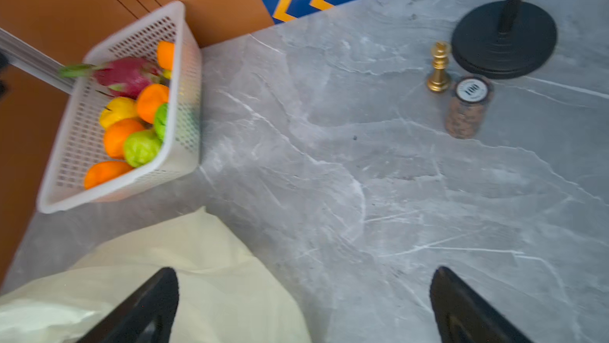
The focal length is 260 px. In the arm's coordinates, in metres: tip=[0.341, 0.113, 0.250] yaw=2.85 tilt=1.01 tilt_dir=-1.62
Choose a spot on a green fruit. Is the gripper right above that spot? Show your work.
Green fruit: at (142, 145)
Going straight down, the gripper lands at: (383, 284)
Gap right in the image ≈ -0.362 m
Gap up in the image ≈ 0.192 m
Image right, in the arm's axes = (cos(yaw), sin(yaw)) = (cos(2.85), sin(2.85)) = (-0.958, 0.287)
Image up, in the arm's axes = (-sin(yaw), cos(yaw)) = (-0.287, -0.958)
Move = gap right × image right + gap up × image up = -0.362 × (-0.958, 0.287) + 0.192 × (-0.287, -0.958) = (0.292, -0.288) m
New position = tip + move = (0.341, 0.113) + (0.292, -0.288) = (0.633, -0.175) m
Length of the move = √(0.292² + (-0.288)²) = 0.410 m
Lined up (within 0.02 m)? 0.410 ≥ 0.02, so no
